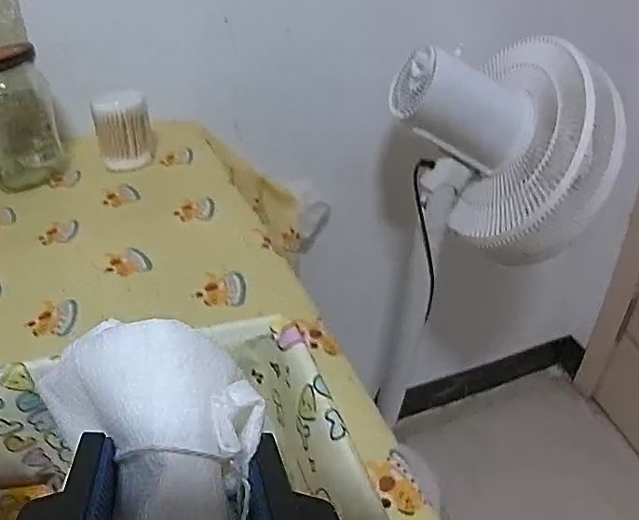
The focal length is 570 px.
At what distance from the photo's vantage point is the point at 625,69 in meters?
0.920

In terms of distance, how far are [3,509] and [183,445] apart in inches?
5.38

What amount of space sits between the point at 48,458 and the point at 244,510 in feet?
0.475

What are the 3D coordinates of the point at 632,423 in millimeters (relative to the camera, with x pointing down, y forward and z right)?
(349, 1167, 755)

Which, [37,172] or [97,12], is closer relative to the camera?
[37,172]

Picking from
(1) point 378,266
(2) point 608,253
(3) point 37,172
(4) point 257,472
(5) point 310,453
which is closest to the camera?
(4) point 257,472

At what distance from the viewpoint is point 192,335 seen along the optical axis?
11.5 centimetres

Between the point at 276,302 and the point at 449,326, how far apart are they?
0.786 metres

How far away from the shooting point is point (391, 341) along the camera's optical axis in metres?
1.043

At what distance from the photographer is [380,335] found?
1025mm

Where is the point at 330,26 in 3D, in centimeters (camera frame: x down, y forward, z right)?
(-29.2, 68.5, 2.5)

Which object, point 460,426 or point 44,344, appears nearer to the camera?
point 44,344

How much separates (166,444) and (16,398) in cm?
12.1

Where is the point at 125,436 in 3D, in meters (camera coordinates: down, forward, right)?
(0.034, 0.101, -0.036)

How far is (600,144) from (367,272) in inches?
18.08

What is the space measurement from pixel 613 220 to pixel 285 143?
2.485 ft

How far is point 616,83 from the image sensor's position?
3.039ft

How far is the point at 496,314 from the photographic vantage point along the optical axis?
1146 millimetres

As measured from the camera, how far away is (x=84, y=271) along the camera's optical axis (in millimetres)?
402

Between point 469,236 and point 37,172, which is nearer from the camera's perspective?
point 37,172

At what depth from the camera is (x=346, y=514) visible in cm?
15.6

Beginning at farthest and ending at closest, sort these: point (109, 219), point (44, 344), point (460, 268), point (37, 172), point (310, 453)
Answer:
point (460, 268)
point (37, 172)
point (109, 219)
point (44, 344)
point (310, 453)

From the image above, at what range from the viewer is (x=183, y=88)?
653 mm
